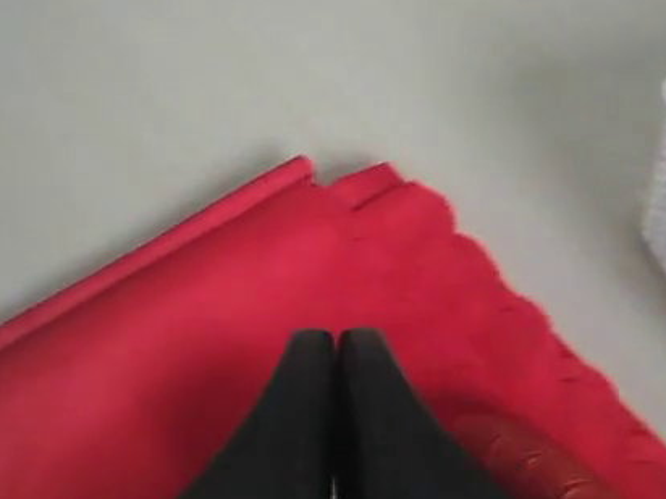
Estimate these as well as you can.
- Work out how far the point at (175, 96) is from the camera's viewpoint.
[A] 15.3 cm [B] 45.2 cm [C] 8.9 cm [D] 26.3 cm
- [B] 45.2 cm
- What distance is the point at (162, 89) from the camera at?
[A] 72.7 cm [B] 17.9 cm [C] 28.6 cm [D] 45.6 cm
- [D] 45.6 cm
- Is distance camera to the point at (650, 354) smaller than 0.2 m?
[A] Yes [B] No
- [B] No
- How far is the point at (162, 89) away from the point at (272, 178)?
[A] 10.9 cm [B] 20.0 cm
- [A] 10.9 cm
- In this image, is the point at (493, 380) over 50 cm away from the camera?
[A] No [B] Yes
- [A] No
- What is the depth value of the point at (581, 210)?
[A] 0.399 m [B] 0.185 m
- [A] 0.399 m
